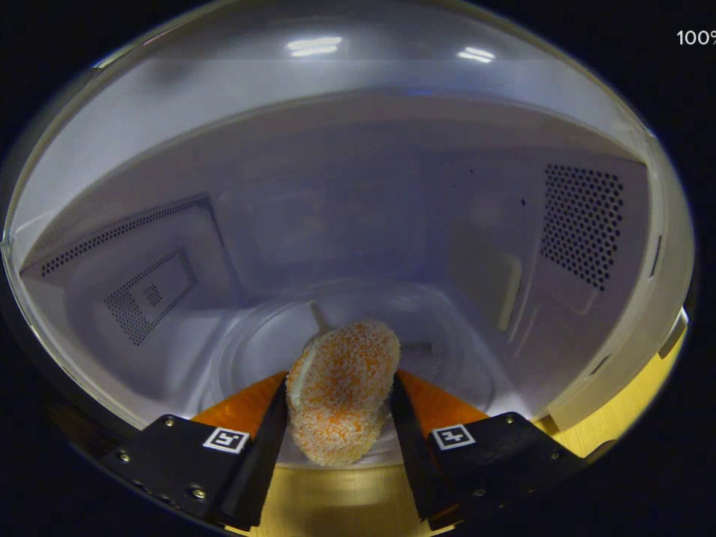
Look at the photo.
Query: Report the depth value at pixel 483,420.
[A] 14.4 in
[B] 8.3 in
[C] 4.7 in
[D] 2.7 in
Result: [D] 2.7 in
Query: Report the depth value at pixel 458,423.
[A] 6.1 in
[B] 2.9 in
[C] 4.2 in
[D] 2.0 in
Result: [B] 2.9 in
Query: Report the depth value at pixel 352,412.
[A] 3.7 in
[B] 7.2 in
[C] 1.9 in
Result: [A] 3.7 in
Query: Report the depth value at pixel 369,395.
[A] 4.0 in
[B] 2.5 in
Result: [A] 4.0 in
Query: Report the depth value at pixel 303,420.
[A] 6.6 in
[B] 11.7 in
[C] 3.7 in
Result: [C] 3.7 in
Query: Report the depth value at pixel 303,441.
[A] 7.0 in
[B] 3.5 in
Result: [B] 3.5 in
